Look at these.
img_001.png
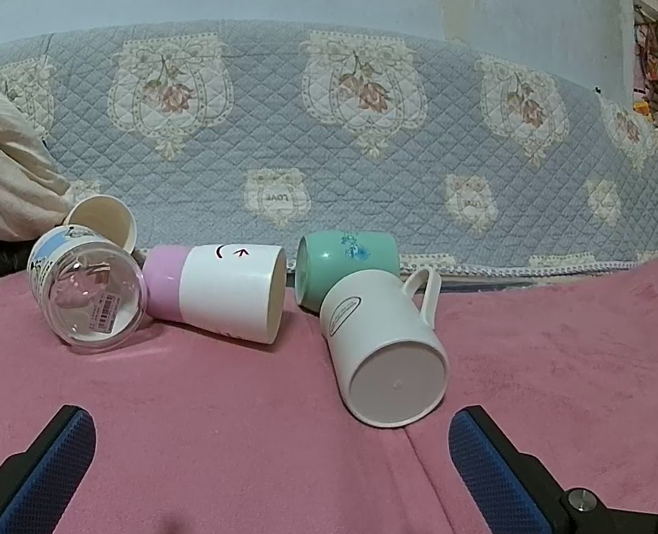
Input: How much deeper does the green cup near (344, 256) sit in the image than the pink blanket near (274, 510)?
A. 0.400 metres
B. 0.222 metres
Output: B
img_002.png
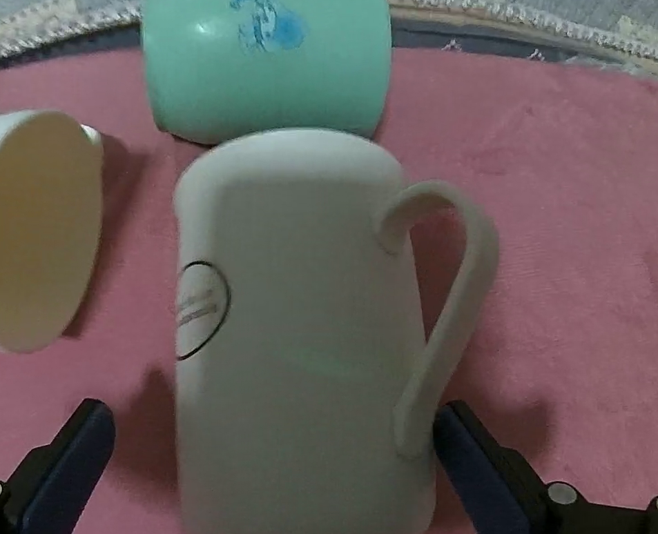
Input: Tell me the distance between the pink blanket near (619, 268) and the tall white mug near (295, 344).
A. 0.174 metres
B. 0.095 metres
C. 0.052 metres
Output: A
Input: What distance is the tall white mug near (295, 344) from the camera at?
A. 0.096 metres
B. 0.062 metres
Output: A
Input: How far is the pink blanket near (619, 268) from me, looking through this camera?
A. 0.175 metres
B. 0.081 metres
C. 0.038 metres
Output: A
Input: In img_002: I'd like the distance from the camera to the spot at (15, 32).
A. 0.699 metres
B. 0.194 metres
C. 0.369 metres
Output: B
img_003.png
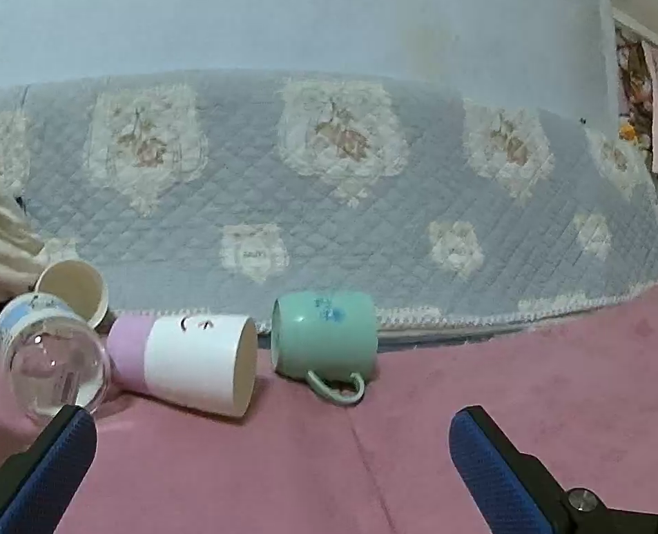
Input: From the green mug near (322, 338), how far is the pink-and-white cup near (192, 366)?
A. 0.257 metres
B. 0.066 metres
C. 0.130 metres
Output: C
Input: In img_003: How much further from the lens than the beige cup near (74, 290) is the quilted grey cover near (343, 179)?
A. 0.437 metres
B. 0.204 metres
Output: B
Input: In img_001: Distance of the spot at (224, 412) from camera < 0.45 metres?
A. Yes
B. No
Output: A
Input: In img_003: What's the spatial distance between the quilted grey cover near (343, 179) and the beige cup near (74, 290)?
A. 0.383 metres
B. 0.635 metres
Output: A
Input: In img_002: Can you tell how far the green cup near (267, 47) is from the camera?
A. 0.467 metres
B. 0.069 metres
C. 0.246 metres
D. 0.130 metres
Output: D
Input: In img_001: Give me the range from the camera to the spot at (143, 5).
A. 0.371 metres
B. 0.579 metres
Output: B
